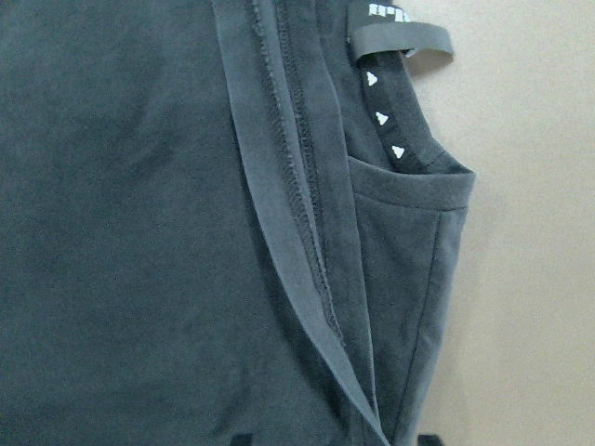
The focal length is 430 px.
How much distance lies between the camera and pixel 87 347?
0.189 meters

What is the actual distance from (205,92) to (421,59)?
0.366ft

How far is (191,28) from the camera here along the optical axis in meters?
0.218

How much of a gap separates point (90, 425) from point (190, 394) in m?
0.045

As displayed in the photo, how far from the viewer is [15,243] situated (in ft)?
0.640

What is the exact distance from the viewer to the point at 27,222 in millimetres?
197

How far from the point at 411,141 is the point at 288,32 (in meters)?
0.082

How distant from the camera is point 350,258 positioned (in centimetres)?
19.8

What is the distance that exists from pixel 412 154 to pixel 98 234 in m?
0.152

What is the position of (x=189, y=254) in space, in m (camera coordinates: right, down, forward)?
(-0.050, 0.015, 0.198)

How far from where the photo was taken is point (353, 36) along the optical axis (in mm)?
212

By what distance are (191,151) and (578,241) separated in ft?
0.629

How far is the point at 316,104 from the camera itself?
0.684 feet

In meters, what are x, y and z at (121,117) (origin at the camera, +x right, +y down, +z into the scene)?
(-0.086, -0.051, 0.209)

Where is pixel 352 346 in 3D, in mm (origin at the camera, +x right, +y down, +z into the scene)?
(24, 55, 191)

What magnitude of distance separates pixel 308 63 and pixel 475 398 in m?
0.177

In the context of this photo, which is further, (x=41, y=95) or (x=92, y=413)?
(x=41, y=95)

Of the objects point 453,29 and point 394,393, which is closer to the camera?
point 394,393

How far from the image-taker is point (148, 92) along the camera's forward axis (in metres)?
0.211

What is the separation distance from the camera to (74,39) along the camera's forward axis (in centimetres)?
21.7

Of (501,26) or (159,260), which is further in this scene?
(501,26)
